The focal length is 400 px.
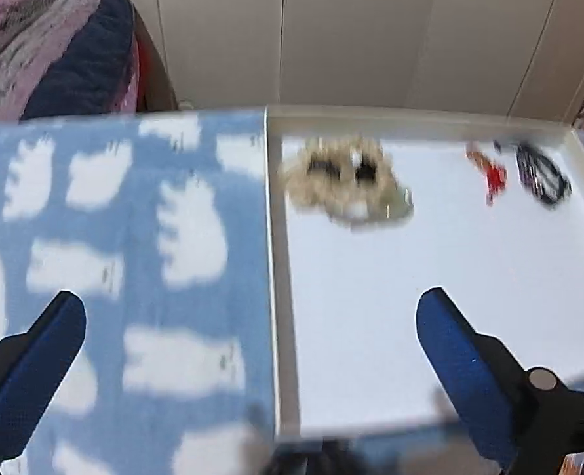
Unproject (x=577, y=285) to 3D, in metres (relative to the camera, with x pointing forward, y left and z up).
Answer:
(0.287, -0.249, -0.050)

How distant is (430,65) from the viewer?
42.16 inches

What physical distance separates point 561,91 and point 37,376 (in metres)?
1.577

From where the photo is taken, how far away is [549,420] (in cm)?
6.1

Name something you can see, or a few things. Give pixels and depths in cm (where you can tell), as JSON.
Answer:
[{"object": "bracelet", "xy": [541, 174]}, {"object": "scrunchie", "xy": [344, 180], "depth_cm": 30.0}, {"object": "pendant", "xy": [488, 170], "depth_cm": 33.8}]

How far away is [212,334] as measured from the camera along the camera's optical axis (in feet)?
0.809

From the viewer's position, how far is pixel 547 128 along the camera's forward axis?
1.138 feet

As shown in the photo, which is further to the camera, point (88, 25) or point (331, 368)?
point (88, 25)

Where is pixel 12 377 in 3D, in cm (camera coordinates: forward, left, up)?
(6.6, 5.6, -3.1)

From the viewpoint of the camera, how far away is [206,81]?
1.066 meters

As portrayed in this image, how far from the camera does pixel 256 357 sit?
24.3 centimetres

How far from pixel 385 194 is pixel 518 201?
5.70 inches

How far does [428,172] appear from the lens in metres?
0.336

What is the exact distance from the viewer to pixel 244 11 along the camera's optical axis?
89.7 cm

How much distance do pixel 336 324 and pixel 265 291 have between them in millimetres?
51

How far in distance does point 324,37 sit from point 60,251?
3.084 feet

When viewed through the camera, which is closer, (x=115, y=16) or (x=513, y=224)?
(x=513, y=224)
